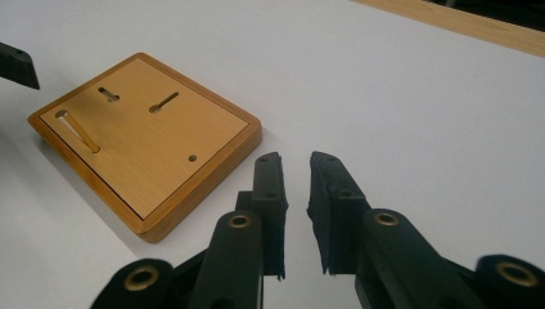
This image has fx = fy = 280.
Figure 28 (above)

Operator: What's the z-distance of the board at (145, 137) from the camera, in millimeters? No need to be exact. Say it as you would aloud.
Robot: two hundred twenty-one millimetres
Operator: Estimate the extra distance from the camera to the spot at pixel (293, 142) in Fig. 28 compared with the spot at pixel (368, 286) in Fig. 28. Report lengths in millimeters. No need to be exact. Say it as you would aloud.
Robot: one hundred sixty-eight millimetres
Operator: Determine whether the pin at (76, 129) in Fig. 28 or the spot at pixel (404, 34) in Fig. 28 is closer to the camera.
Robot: the pin at (76, 129) in Fig. 28
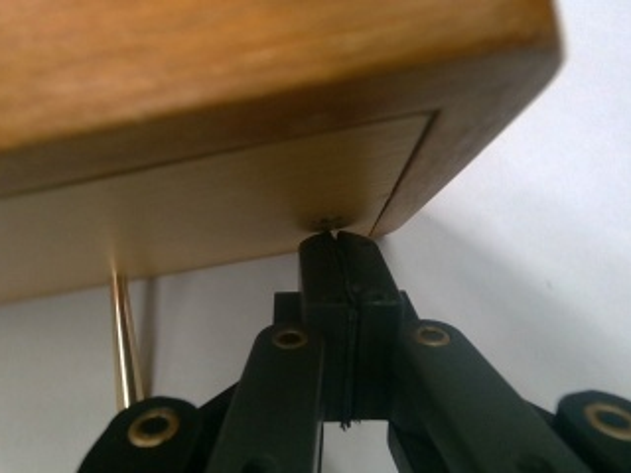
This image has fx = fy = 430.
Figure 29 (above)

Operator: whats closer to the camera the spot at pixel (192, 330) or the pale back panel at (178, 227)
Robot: the pale back panel at (178, 227)
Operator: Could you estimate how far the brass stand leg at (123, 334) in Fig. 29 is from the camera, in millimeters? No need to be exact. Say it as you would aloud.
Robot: one hundred thirty-nine millimetres
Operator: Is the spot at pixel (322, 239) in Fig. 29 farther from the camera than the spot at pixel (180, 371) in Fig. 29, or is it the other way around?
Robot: the spot at pixel (180, 371) in Fig. 29
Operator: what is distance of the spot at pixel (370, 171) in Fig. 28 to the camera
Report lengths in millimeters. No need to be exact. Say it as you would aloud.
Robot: two hundred sixteen millimetres
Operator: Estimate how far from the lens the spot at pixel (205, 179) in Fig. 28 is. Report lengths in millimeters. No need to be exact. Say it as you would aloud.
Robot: one hundred ninety-six millimetres
